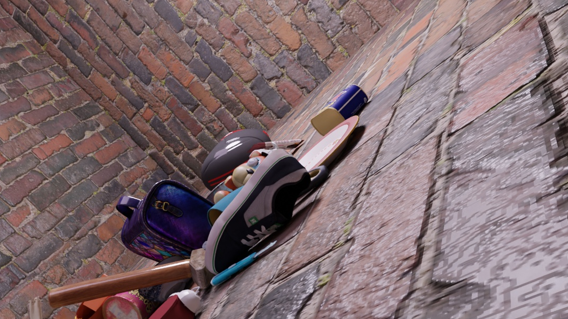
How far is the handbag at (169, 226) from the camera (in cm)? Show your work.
Edge pixels: (116, 206), (212, 205)
Physical span across the view ≈ 21.2 cm
Apparent span = √((212 - 116)² + (206 - 205)²) = 96 px
Focal length ≈ 480 px
Distance = focal length · physical span / apparent span = 480 · 21.2 / 96 = 106.0 cm
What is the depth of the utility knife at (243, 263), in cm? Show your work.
Edge pixels: (210, 282), (276, 242)
Physical span across the view ≈ 11.9 cm
Apparent span = √((276 - 210)² + (282 - 242)²) = 77 px
Distance = focal length · physical span / apparent span = 480 · 11.9 / 77 = 74.2 cm
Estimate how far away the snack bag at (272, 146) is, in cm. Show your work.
Edge pixels: (250, 148), (303, 141)
Physical span across the view ≈ 14.8 cm
Apparent span = √((303 - 250)² + (148 - 141)²) = 53 px
Distance = focal length · physical span / apparent span = 480 · 14.8 / 53 = 134.0 cm
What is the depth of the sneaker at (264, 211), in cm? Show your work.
Edge pixels: (298, 160), (211, 272)
Physical span across the view ≈ 22.5 cm
Apparent span = √((298 - 211)² + (272 - 160)²) = 142 px
Distance = focal length · physical span / apparent span = 480 · 22.5 / 142 = 76.1 cm
